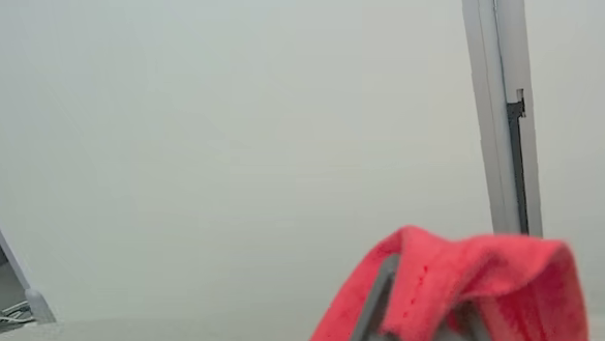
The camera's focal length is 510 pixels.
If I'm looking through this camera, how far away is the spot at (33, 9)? 898 millimetres
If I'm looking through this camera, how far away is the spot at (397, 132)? 664 millimetres
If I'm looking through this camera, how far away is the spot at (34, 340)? 612 millimetres
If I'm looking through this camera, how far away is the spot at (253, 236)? 845 millimetres
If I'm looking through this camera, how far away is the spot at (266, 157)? 779 millimetres
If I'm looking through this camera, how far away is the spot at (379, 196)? 709 millimetres
